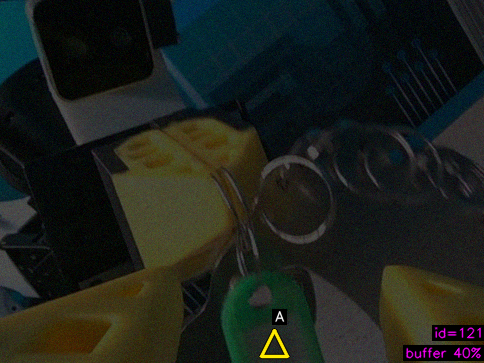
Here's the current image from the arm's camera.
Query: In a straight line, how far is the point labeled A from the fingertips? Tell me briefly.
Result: Around 4.4 centimeters to the point labeled A.
